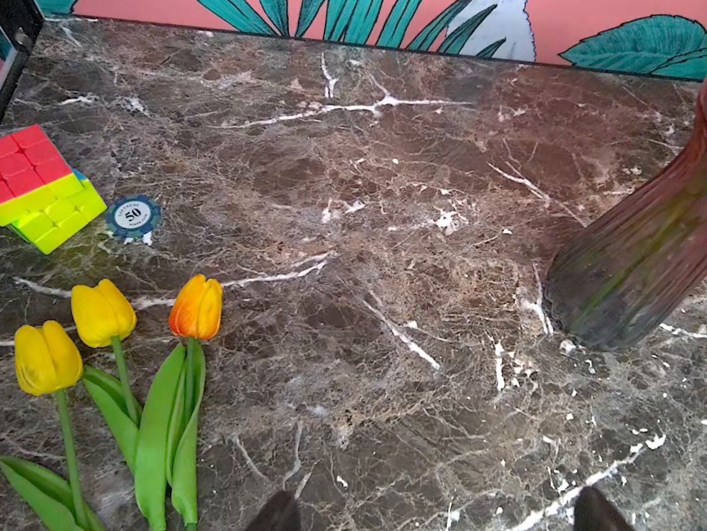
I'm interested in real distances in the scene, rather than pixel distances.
range the spot at pixel column 534, row 448 to the spot at pixel column 664, row 159 = 40cm
nearest to cam (the spot at pixel column 534, row 448|the spot at pixel column 178, row 150) = the spot at pixel column 534, row 448
distant one of the spot at pixel column 664, row 159, the spot at pixel column 318, row 255 = the spot at pixel column 664, row 159
nearer to lens (the spot at pixel column 352, row 249 / the spot at pixel column 228, row 52) = the spot at pixel column 352, row 249
camera range to the spot at pixel column 1, row 167 = 36cm
Euclidean the spot at pixel column 318, row 255–the spot at pixel column 1, row 167 = 23cm
